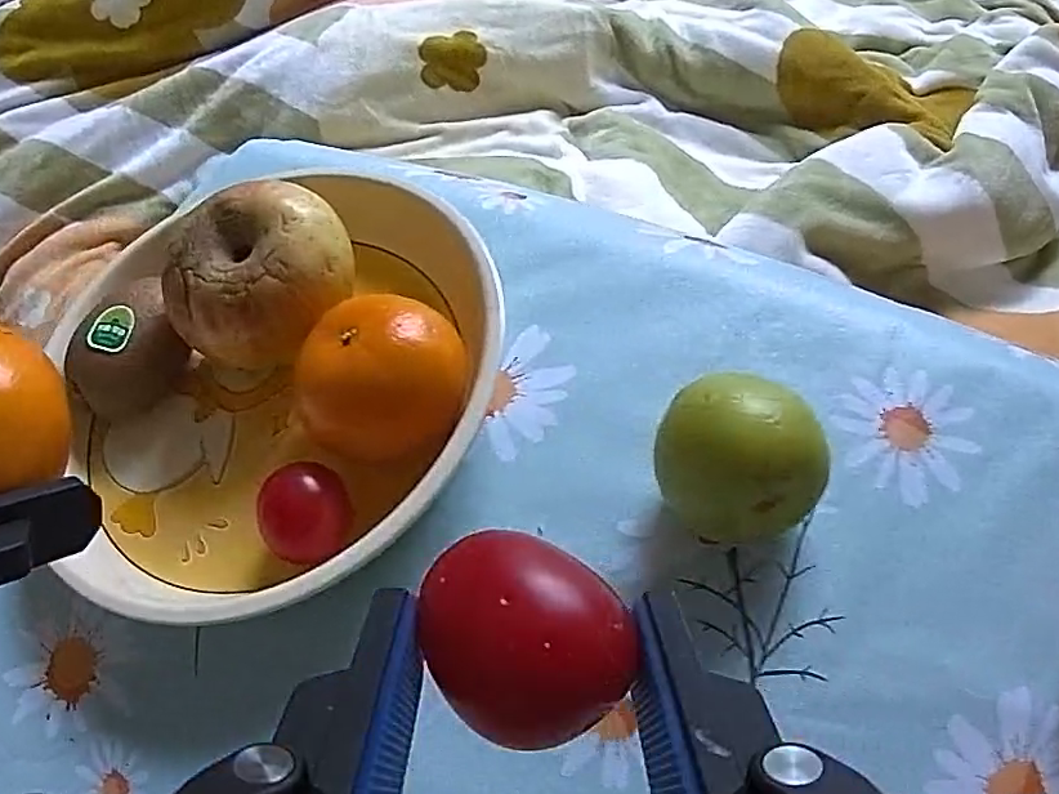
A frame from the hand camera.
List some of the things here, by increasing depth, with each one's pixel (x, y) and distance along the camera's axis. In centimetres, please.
- green apple: [740, 458]; 21.2 cm
- brown wrinkled apple: [248, 275]; 25.6 cm
- brown kiwi: [126, 356]; 28.0 cm
- yellow bowl: [177, 482]; 28.2 cm

